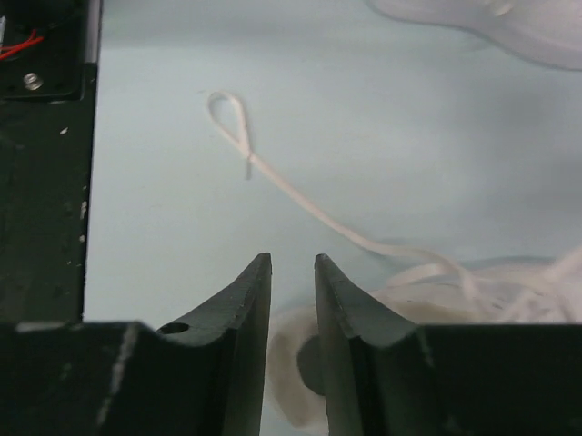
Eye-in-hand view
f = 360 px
Is the white shoe at <540, 31> positioned less than 20 centimeters from the arm's fingertips?
no
